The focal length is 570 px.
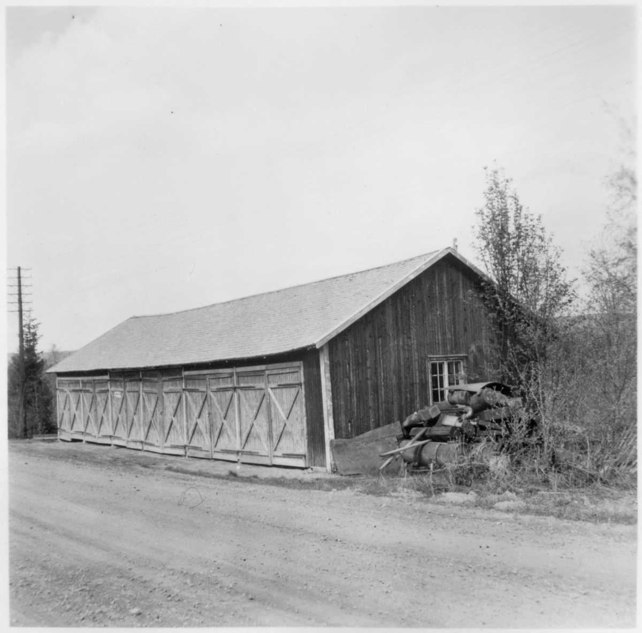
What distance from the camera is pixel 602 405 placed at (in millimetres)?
9461

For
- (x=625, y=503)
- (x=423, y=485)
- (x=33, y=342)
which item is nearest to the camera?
(x=625, y=503)

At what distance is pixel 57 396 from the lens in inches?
997

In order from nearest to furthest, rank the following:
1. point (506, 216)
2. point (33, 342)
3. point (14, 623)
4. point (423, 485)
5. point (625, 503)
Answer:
point (14, 623) < point (625, 503) < point (423, 485) < point (506, 216) < point (33, 342)

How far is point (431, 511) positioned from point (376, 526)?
1147mm

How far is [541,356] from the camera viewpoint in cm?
1402

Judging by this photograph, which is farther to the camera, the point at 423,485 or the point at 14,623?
the point at 423,485

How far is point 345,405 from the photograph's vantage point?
42.0ft

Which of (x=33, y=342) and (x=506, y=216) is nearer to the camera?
(x=506, y=216)

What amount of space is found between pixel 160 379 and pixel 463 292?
9.73 metres

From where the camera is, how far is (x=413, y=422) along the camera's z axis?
11273mm

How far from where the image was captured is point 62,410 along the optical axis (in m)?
25.1

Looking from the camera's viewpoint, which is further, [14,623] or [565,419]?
[565,419]

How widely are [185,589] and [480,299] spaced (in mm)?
11706

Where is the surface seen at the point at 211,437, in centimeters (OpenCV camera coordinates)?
(-310, 341, 1603)

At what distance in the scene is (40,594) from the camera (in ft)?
18.9

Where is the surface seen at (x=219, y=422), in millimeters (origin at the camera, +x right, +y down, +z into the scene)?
(-2819, 2937, 15742)

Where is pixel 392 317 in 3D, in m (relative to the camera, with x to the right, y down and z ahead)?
(1.72, 0.03, 13.74)

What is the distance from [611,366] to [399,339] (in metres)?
5.15

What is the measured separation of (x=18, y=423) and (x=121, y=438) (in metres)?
11.6

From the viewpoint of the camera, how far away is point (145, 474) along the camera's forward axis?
13.2 metres

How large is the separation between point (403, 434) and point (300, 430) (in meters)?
2.71

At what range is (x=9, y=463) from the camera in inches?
648
